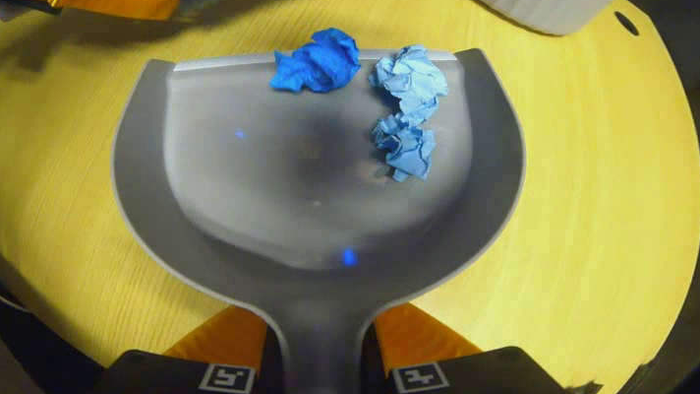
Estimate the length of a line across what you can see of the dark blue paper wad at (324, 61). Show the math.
Physical size ~ 4.8 cm
Edges: (275, 61), (358, 61)
Size in the image = 358 - 275 = 83 px
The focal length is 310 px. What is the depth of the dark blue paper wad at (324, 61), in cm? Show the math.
Depth = focal length * physical size / size in the image = 310 * 4.8 / 83 = 17.9 cm
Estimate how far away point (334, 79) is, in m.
0.176
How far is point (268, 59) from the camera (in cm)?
18.1
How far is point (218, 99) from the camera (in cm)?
18.3
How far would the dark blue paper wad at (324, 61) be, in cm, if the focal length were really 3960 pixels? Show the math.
Depth = focal length * physical size / size in the image = 3960 * 4.8 / 83 = 229.0 cm
